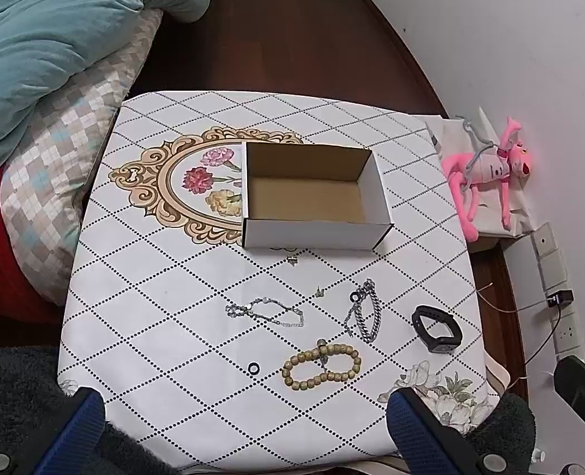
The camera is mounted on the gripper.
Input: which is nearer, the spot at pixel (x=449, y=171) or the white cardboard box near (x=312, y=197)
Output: The white cardboard box near (x=312, y=197)
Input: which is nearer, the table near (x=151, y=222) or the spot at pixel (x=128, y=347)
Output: The spot at pixel (x=128, y=347)
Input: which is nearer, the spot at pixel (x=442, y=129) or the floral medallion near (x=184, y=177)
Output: The floral medallion near (x=184, y=177)
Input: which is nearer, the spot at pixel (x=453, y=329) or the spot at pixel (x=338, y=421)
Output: The spot at pixel (x=338, y=421)
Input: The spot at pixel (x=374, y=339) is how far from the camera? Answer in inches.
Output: 15.9 inches
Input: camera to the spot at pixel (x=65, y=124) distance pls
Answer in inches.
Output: 18.0 inches
